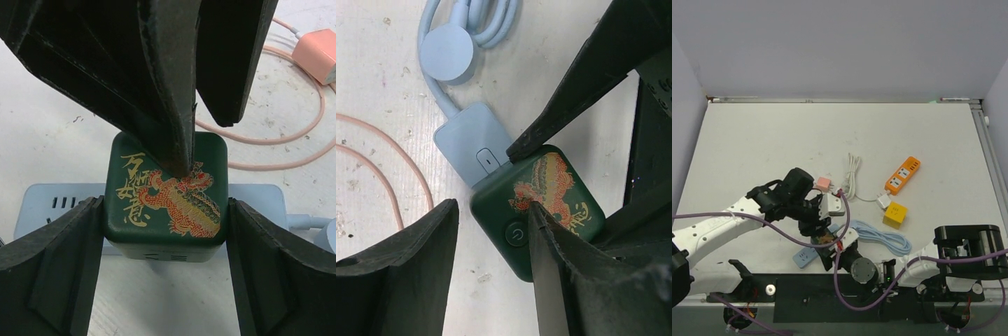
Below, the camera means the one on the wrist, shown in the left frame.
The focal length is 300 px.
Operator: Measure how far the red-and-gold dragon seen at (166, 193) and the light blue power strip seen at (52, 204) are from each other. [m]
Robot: Best guess: 0.104 metres.
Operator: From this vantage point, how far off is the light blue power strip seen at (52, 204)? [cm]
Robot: Estimated at 20.4 centimetres.
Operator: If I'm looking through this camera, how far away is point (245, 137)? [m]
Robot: Depth: 0.254 metres.
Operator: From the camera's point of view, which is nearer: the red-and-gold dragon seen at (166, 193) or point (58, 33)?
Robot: Point (58, 33) is closer to the camera.
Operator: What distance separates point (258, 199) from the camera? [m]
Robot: 0.191 metres.
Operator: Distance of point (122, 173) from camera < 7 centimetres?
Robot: No.
